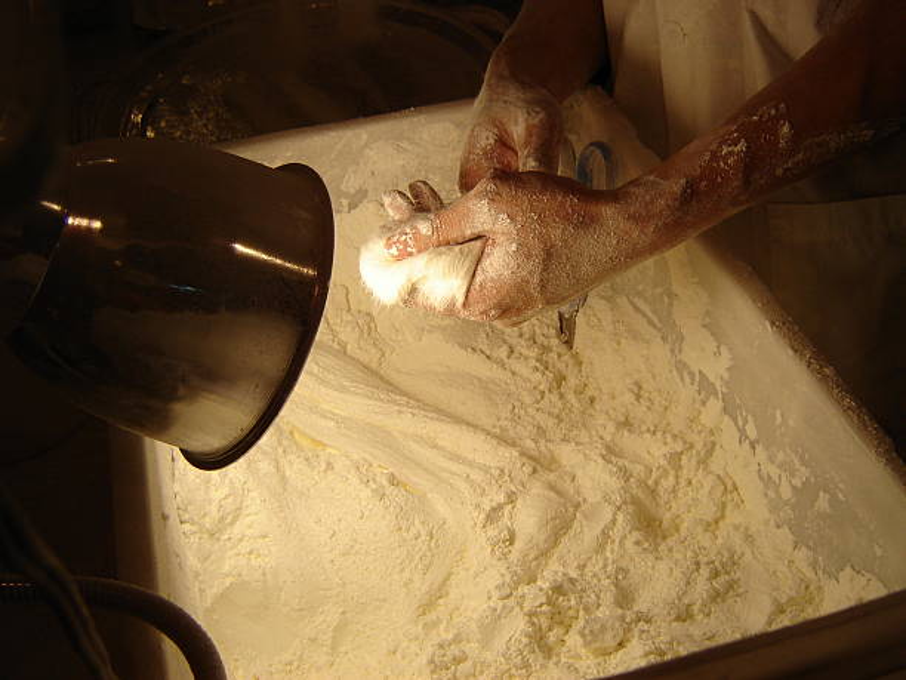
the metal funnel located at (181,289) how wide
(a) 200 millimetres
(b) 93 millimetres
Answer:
a
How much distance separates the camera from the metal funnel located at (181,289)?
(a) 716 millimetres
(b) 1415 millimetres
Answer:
a
